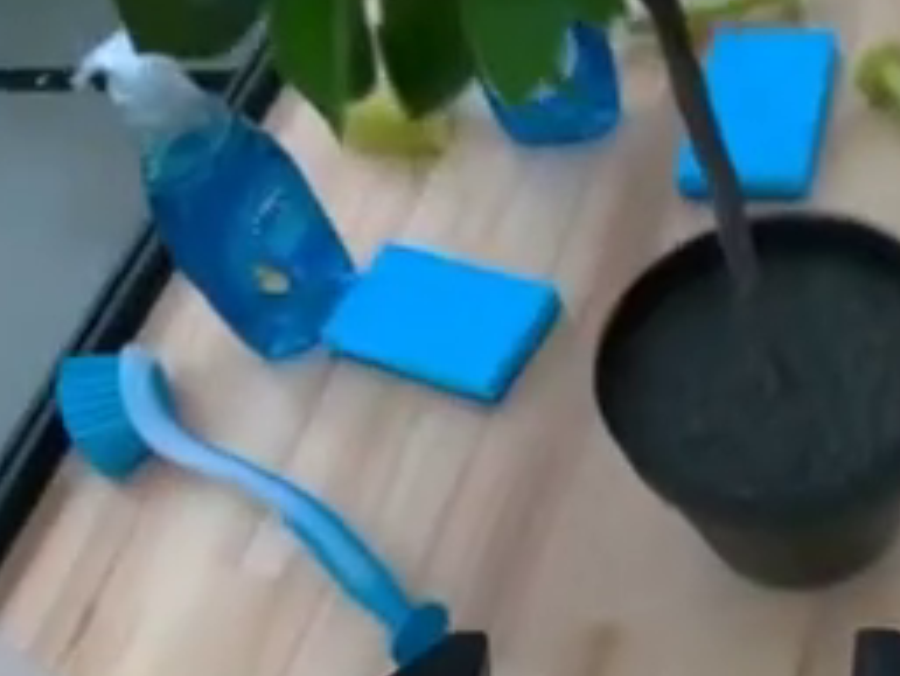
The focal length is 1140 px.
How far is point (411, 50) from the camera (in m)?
0.21
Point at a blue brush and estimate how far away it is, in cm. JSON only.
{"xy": [113, 390], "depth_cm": 54.8}
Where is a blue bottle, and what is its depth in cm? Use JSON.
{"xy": [572, 113], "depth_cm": 58.4}
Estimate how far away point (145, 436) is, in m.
0.54
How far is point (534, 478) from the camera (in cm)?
49.4
